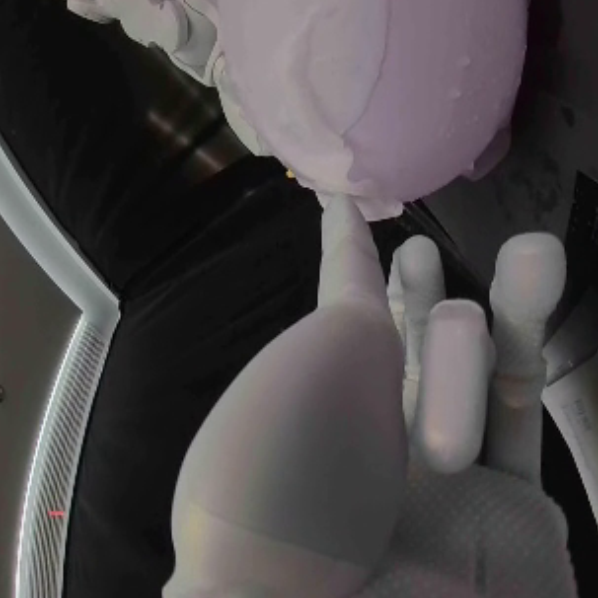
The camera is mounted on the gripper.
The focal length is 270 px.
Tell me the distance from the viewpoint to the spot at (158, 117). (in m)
0.977 m.
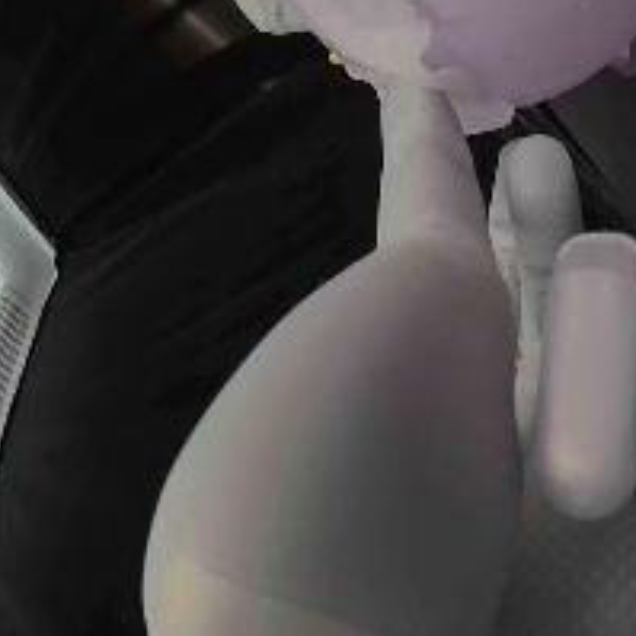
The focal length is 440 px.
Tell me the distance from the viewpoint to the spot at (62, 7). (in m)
0.994 m.
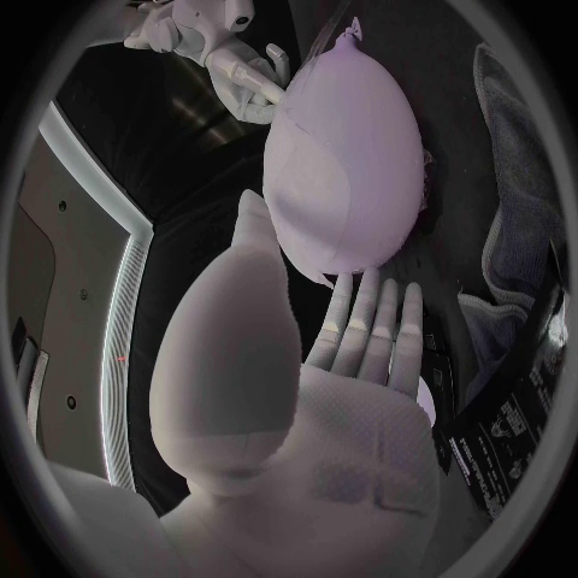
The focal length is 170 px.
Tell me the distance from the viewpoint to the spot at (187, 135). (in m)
0.777 m.
